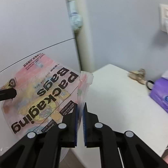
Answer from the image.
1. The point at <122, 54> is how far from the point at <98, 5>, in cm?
About 24.1 centimetres apart.
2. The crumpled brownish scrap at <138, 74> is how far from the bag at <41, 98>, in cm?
About 32.0 centimetres apart.
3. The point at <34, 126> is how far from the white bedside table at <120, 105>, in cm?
About 21.2 centimetres apart.
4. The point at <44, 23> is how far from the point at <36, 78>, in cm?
About 31.6 centimetres apart.
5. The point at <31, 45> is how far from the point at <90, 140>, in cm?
About 41.4 centimetres apart.
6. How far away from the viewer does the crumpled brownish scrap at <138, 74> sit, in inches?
I'd say 12.5 inches.
